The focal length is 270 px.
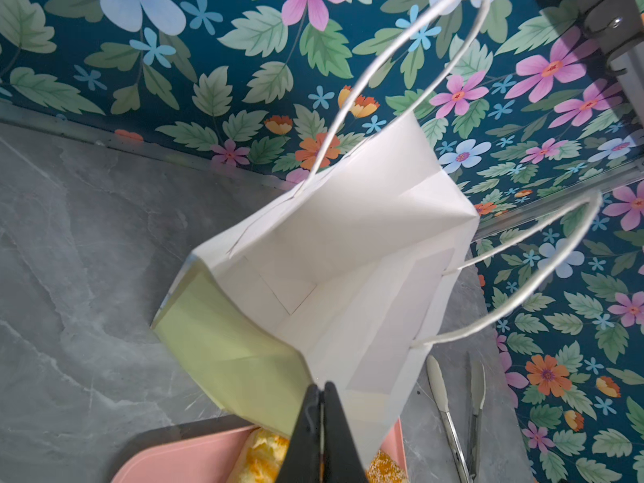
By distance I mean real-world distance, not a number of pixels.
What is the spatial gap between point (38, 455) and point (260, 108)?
1.303ft

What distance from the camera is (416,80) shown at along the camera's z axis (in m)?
0.35

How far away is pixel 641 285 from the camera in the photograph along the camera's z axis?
0.54 metres

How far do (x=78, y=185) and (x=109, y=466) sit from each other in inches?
10.93

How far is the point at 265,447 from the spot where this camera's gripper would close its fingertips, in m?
0.26

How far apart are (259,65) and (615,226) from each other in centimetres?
77.0

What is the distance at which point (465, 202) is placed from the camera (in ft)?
0.80

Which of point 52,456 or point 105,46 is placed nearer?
point 52,456

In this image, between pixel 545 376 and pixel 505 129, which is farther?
pixel 545 376

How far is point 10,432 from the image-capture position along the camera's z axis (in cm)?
22.7

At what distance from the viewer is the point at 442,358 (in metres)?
0.56

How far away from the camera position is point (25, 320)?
0.25 meters

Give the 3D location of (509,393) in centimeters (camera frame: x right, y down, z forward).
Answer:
(45.9, 34.9, 65.3)

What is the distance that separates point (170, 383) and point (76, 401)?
0.08 m

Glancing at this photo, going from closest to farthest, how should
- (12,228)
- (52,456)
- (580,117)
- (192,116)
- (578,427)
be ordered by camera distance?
(52,456), (12,228), (192,116), (580,117), (578,427)

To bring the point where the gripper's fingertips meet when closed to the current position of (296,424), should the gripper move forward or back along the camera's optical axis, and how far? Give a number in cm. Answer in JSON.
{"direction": "back", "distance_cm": 1.9}

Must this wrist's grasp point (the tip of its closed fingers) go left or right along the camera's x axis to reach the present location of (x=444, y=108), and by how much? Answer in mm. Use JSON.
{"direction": "right", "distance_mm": 178}

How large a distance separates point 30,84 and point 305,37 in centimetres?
30.3

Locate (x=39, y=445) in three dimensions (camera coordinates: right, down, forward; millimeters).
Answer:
(-248, 168, 234)

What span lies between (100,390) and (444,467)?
0.54 meters

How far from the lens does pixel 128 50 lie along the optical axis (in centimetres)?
27.8

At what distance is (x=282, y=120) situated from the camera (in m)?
0.38

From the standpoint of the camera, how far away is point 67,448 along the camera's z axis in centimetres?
24.2

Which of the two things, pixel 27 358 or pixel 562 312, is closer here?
pixel 27 358

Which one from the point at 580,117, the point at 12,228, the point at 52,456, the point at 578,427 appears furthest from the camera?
the point at 578,427

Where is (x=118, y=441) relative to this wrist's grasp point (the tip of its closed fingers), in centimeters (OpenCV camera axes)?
(-19.8, 13.1, 16.8)

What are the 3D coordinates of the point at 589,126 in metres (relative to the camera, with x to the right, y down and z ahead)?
(0.449, -0.179, 0.452)
